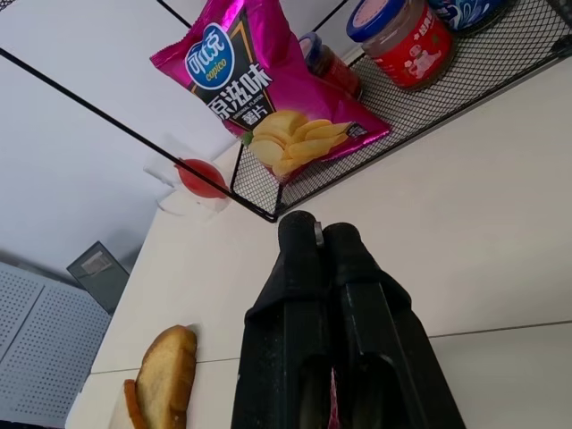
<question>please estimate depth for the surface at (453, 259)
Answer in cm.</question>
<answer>That's 21.5 centimeters.</answer>
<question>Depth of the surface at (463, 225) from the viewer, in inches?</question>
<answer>Around 8.7 inches.</answer>
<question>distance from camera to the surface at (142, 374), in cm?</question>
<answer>The surface at (142, 374) sits about 42.5 centimeters away.</answer>
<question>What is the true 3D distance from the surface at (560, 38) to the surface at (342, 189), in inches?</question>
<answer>Just about 7.4 inches.</answer>
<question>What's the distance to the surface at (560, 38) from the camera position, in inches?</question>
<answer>The surface at (560, 38) sits about 9.0 inches away.</answer>
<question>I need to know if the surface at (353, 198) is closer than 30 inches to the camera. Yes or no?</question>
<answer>yes</answer>
